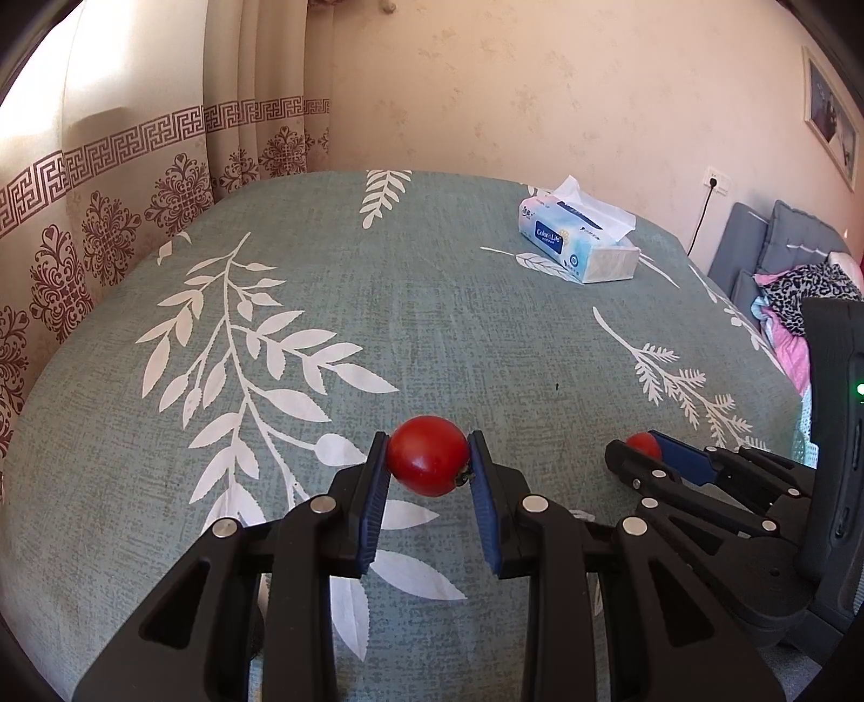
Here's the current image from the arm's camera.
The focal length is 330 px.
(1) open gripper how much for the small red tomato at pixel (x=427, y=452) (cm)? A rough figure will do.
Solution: 3 centimetres
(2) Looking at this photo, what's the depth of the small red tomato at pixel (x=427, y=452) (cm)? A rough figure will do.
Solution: 10 centimetres
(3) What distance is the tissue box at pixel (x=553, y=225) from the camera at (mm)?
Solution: 313 millimetres
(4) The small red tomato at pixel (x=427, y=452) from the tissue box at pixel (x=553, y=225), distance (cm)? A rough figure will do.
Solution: 30 centimetres
